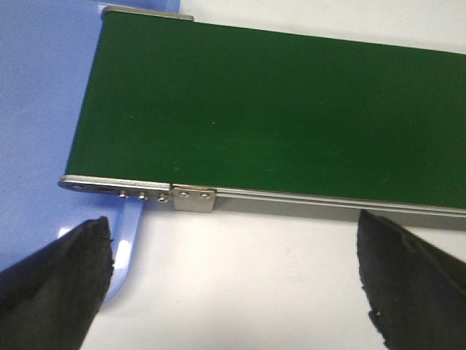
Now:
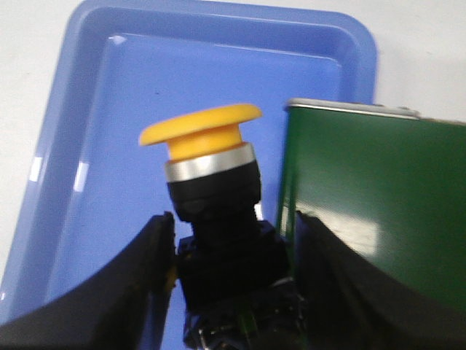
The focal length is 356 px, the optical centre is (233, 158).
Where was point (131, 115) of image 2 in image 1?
out of view
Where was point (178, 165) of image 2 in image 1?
out of view
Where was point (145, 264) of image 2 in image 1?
on the gripper
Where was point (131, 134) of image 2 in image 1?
out of view
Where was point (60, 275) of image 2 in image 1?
out of view
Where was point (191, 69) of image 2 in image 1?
[45, 11]
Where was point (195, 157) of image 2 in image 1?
out of view
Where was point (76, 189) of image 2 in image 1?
out of view
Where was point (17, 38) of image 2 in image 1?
out of view
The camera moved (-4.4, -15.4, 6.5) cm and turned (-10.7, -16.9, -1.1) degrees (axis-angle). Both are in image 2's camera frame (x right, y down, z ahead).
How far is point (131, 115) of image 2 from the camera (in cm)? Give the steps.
Same point in image 1: out of view, so can't triangulate
Depth by eye ≈ 33.2 cm
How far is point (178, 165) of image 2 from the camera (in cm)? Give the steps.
Same point in image 1: out of view, so can't triangulate
Depth by eye ≈ 10.9 cm
